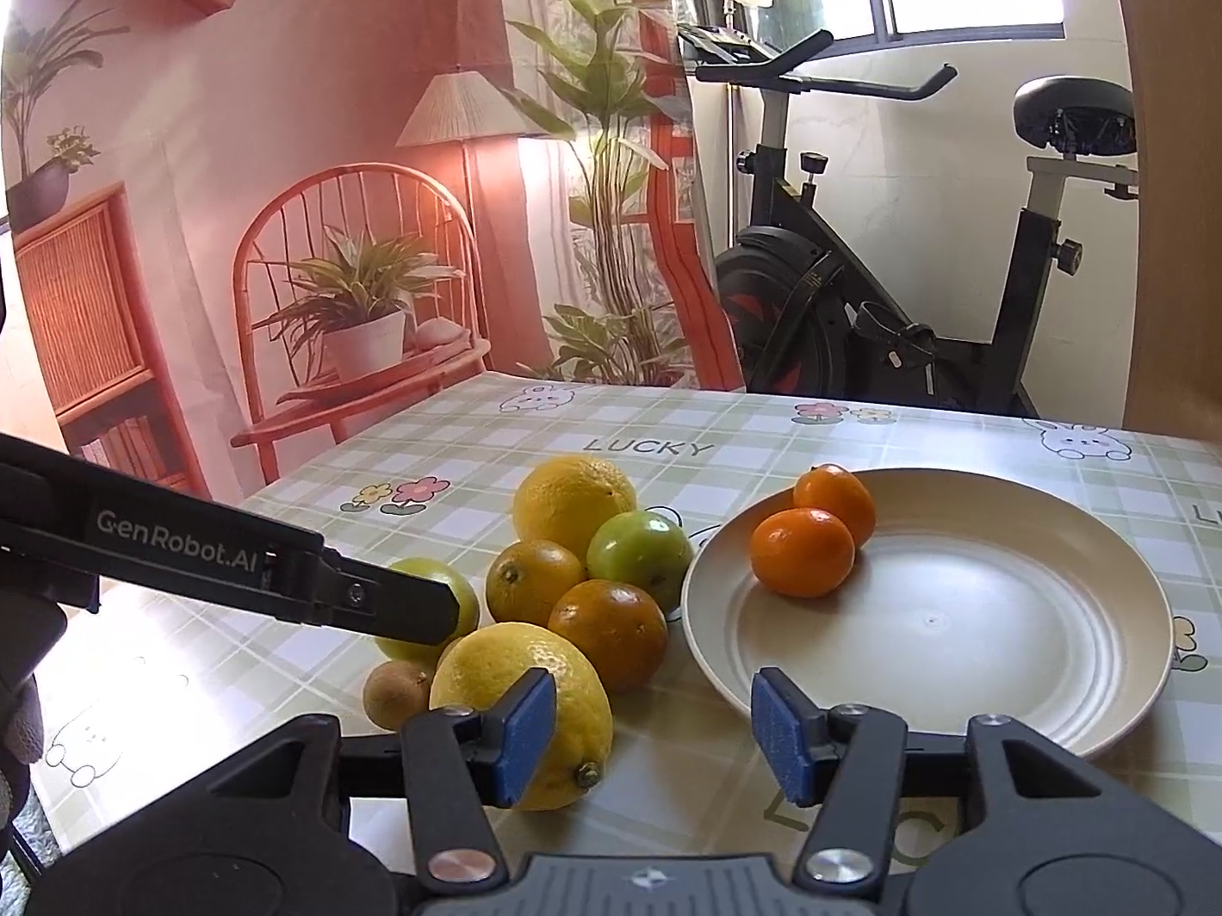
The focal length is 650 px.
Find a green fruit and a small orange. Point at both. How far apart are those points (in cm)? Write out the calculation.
Green fruit: at (636, 547), depth: about 24.8 cm
Small orange: at (799, 547), depth: about 24.4 cm
Gap across the image: about 6.3 cm
Depth gap = 24.8 - 24.4 = 0.4 cm
Total distance = sqrt(gap across the image^2 + depth gap^2) = sqrt(6.3^2 + 0.4^2) = 6.3 cm
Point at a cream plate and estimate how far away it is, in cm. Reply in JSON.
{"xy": [986, 594], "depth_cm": 23.9}
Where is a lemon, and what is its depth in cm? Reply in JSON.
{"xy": [488, 660], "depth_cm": 14.4}
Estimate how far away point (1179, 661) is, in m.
0.183
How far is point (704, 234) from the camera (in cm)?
117.9
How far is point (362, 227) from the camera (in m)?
0.797
